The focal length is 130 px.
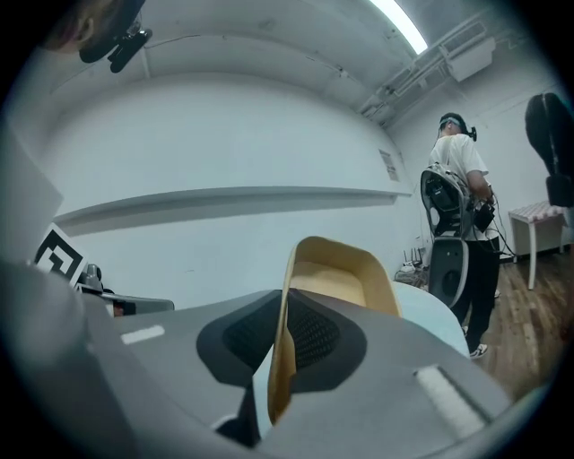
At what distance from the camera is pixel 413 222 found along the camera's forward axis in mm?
2051

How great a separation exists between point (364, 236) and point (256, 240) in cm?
124.9

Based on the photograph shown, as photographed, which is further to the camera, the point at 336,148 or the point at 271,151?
the point at 336,148

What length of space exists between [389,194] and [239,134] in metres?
2.213

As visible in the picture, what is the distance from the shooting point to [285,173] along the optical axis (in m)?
1.069

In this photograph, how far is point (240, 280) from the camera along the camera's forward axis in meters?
0.927

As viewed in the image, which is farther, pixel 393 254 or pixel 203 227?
pixel 393 254

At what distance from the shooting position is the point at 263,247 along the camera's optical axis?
1044mm

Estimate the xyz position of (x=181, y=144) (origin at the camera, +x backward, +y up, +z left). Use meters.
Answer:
(-0.775, 0.627, 0.803)

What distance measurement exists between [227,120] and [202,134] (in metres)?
0.269

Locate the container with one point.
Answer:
(336,288)

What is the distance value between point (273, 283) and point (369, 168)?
6.120 ft

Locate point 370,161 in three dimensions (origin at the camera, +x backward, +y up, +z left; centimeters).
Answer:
(-168.1, 95.8, -121.0)

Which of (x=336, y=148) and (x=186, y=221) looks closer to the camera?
(x=186, y=221)

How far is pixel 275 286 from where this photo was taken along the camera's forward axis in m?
1.006

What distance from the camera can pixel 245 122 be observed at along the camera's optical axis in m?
1.022

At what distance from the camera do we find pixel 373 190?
155.0 centimetres

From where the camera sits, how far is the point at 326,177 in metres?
1.235
